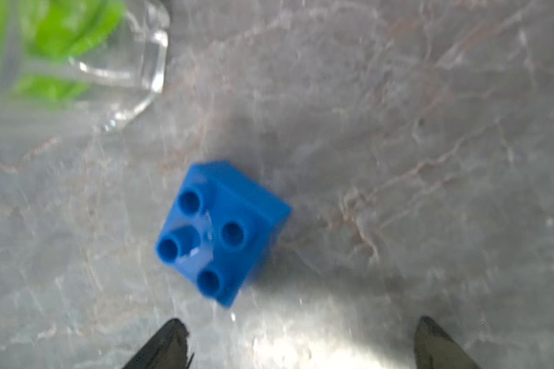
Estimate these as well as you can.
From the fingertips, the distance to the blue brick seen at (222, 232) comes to 3.9 cm.
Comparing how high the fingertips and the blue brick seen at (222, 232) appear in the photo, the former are lower.
